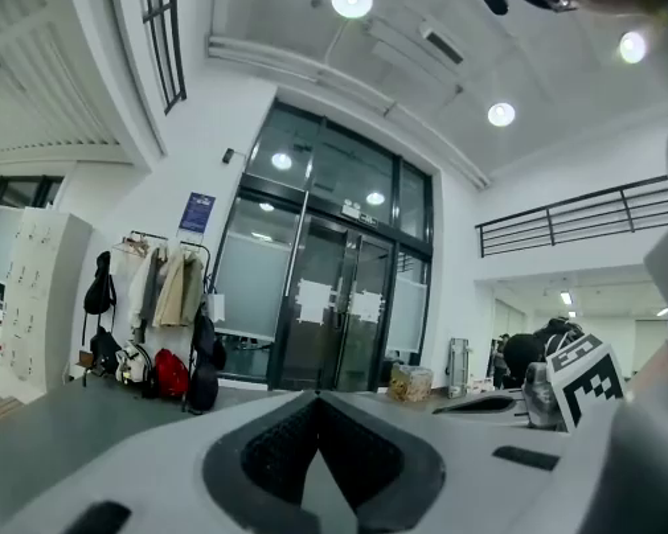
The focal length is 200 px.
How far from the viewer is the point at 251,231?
2.57 metres

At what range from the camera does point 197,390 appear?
1363 mm

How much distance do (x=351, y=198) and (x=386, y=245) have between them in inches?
39.12

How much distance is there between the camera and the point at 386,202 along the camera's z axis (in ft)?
12.20

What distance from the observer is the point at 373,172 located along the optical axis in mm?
3705

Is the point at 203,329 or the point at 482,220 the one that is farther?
the point at 482,220

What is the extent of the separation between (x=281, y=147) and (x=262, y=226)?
4.616 feet

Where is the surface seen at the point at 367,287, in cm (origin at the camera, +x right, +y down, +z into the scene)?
(52.9, 32.1, 316.0)

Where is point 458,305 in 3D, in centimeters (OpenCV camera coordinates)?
(247.8, 71.8, 362.2)

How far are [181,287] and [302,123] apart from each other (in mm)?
3347

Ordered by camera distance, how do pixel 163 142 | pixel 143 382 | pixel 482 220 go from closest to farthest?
pixel 143 382
pixel 163 142
pixel 482 220

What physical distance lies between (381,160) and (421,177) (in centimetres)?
114.4

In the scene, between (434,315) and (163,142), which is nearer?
(163,142)

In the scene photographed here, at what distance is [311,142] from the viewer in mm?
3204

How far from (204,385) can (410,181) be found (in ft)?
16.17

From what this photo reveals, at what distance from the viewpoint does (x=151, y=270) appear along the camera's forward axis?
1376 mm

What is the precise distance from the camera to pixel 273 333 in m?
2.46

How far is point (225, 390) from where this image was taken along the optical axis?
74.15 inches

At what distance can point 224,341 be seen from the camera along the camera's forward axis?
7.194ft

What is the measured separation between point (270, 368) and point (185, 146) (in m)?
3.13

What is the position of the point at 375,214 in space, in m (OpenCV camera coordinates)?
(0.728, -0.931, 3.526)

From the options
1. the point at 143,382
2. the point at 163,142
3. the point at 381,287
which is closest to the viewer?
the point at 143,382
